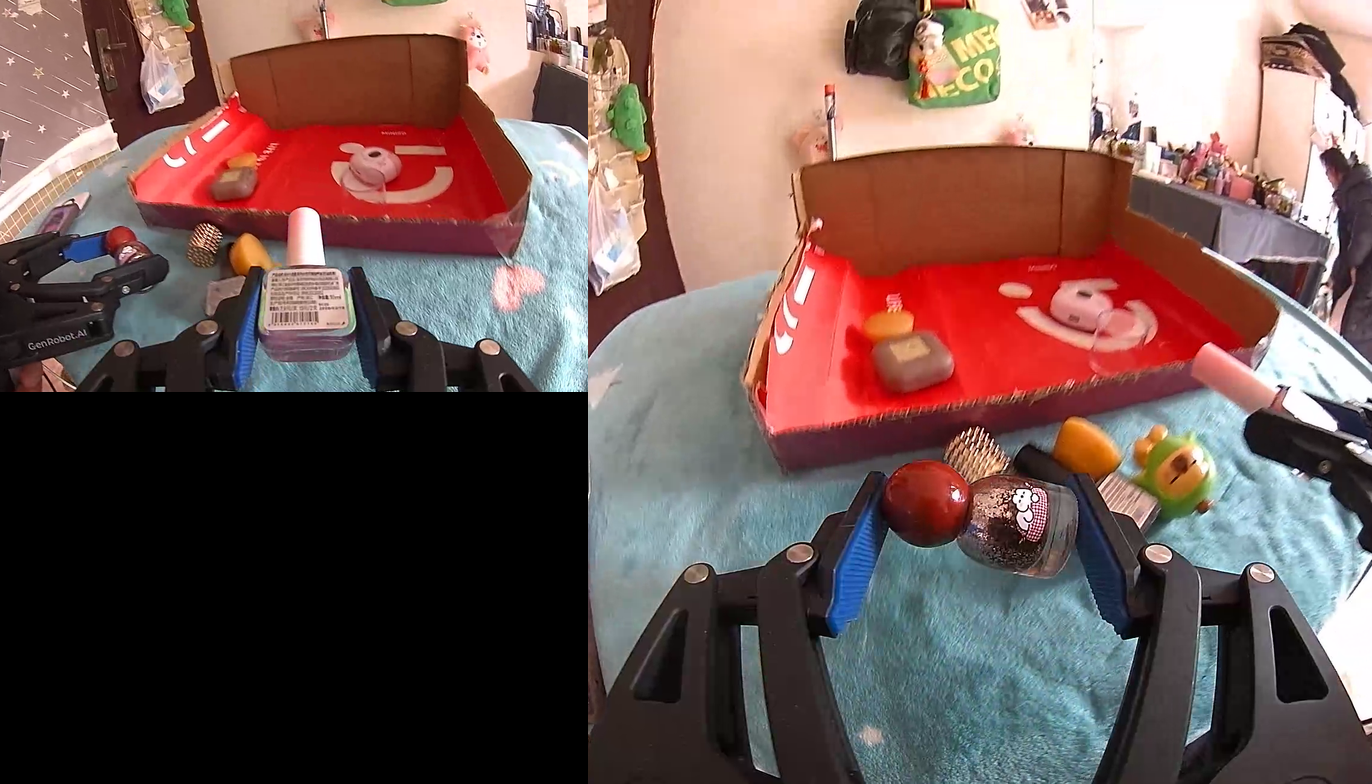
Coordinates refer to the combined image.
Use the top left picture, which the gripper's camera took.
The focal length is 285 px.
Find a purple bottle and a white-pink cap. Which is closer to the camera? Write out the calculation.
Purple bottle: pixel (307, 309), depth: about 9.3 cm
White-pink cap: pixel (304, 235), depth: about 12.9 cm
Compare the depths: 9.3 < 12.9
Closer to the camera: purple bottle
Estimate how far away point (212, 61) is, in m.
1.447
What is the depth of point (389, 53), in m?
0.340
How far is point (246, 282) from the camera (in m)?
0.103
